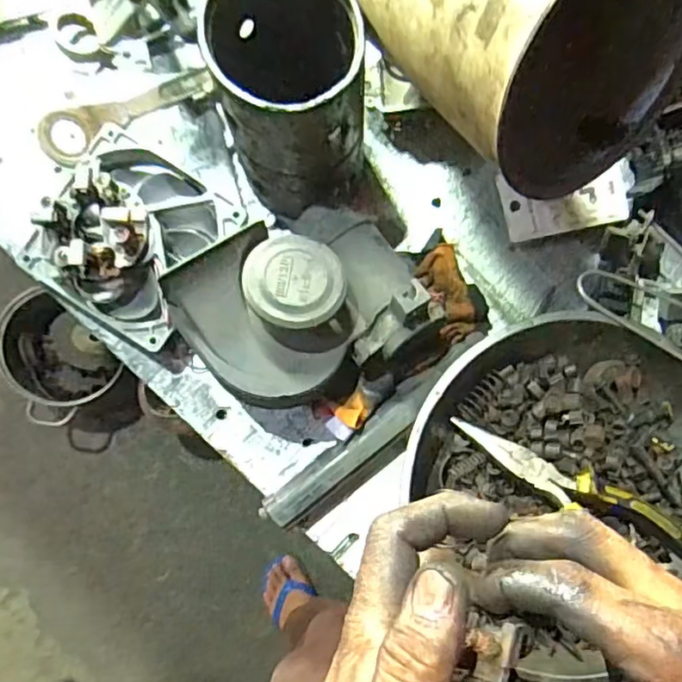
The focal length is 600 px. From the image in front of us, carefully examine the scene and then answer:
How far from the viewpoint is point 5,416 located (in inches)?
53.60

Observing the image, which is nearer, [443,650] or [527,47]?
[443,650]

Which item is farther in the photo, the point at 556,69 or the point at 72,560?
the point at 72,560

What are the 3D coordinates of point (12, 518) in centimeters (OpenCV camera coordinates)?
(-67.1, 38.4, 130.3)

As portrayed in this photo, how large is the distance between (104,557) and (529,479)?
1.161 metres

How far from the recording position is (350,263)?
1.356ft

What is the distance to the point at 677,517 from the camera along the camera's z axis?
40.9cm

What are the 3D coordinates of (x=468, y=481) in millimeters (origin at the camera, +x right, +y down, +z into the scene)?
(94, 102, 408)

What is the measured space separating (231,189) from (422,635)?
1.278 ft

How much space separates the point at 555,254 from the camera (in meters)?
0.481

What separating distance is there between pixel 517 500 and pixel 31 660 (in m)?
1.245

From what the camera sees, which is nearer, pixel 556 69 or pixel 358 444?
pixel 556 69

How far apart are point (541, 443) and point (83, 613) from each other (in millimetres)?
1208

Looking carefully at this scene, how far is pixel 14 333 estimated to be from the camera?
1.268 meters

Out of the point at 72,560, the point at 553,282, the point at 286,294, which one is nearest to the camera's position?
the point at 286,294

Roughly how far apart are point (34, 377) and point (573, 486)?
1190 millimetres

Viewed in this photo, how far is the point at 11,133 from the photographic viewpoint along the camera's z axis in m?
0.522

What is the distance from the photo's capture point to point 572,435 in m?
0.406

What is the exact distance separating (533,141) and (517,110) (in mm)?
28

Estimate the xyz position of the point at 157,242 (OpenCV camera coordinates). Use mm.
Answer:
(-121, -61, 457)

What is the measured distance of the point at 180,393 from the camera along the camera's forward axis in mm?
463

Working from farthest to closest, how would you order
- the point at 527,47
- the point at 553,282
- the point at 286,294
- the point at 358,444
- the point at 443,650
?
the point at 553,282, the point at 358,444, the point at 286,294, the point at 527,47, the point at 443,650

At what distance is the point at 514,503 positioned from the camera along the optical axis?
417 millimetres
